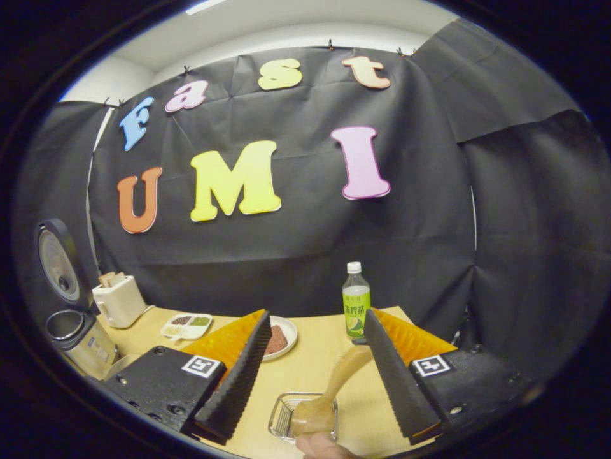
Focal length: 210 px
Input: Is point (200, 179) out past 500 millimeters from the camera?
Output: yes
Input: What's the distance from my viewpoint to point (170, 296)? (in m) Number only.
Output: 0.690
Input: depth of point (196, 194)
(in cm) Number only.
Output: 68.5
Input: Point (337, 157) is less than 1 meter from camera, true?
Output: yes
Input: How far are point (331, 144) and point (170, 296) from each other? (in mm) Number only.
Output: 943
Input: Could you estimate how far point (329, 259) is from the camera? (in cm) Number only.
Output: 67.8
